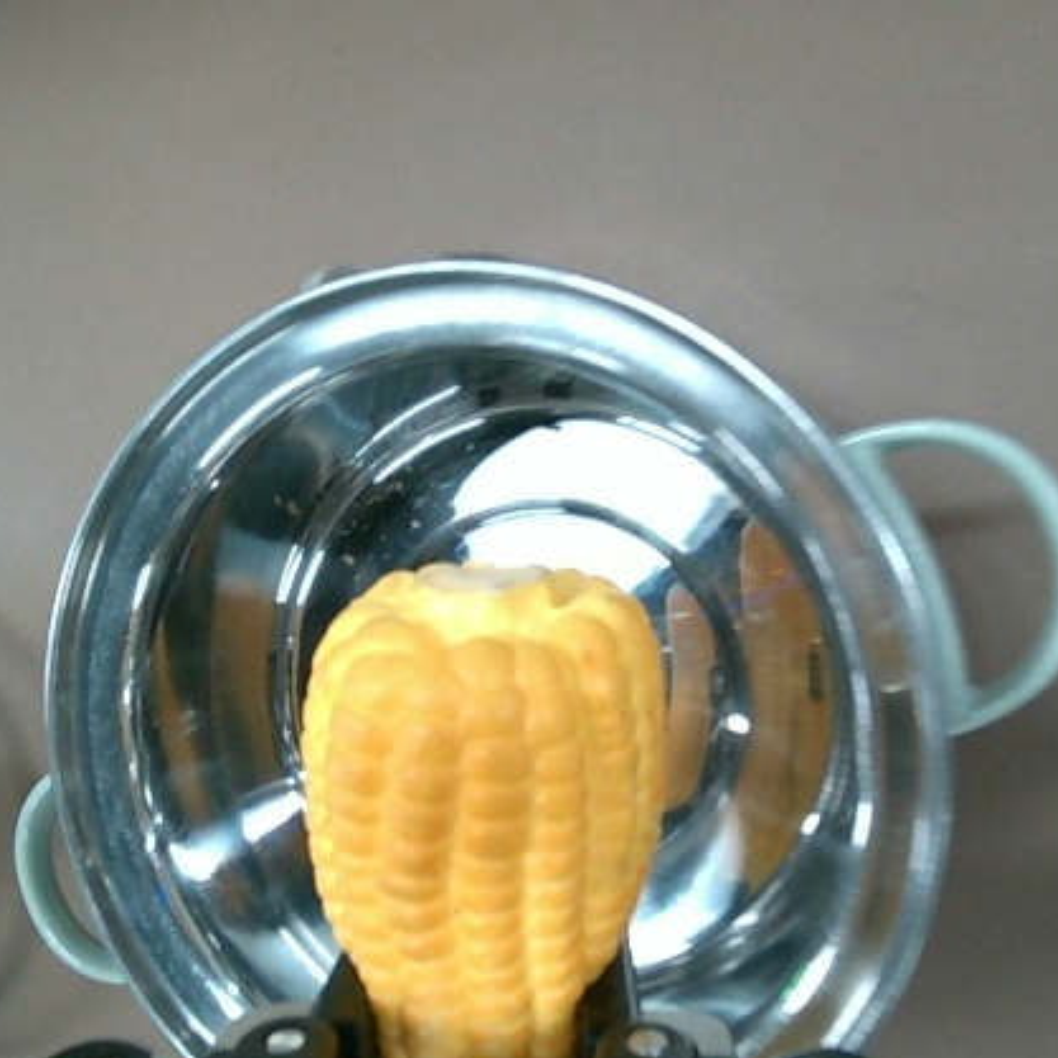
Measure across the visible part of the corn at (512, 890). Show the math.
Actual span ≈ 4.3 cm
Edge pixels: (318, 890), (643, 890)
Span in pixels = 643 - 318 = 325 px
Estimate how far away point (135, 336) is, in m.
0.418
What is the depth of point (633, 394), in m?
0.235
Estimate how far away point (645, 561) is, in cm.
32.1
